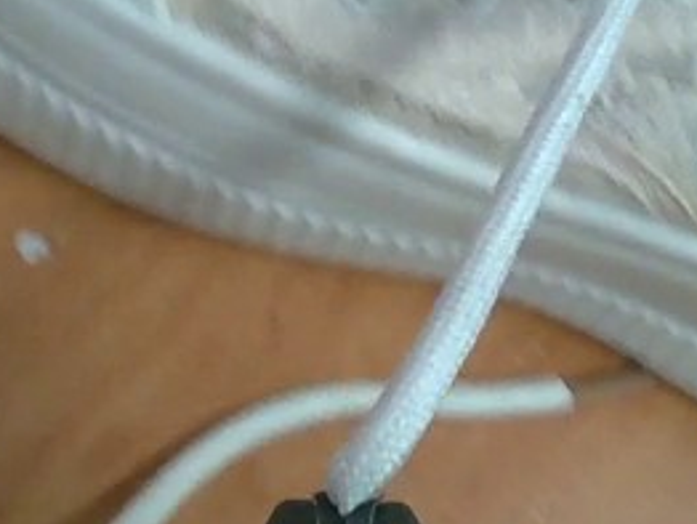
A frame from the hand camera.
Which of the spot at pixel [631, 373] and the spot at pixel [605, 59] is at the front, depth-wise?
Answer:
spot at pixel [605, 59]
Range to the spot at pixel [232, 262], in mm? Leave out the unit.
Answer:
184
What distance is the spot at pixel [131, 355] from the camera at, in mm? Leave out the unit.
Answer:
173
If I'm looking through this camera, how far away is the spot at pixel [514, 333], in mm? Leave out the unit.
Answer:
193
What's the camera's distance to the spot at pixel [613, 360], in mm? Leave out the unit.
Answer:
197
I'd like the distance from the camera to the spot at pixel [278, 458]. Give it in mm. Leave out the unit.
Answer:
173
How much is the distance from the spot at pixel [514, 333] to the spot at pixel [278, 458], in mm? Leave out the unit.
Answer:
50
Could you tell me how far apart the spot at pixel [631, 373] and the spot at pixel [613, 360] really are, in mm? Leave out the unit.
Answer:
4
